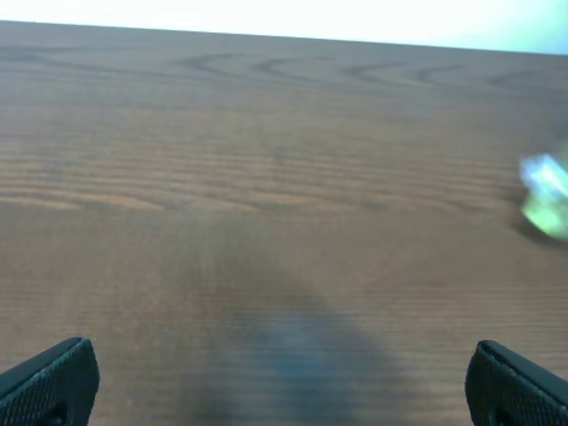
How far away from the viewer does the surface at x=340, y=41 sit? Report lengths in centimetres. I'd say 59 cm.
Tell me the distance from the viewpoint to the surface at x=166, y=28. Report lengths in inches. I'd say 22 in.
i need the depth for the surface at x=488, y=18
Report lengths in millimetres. Estimated at 616 mm.
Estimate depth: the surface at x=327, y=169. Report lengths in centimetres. Somewhere near 37 cm.
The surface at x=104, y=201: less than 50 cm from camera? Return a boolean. True
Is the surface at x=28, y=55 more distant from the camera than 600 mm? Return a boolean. False
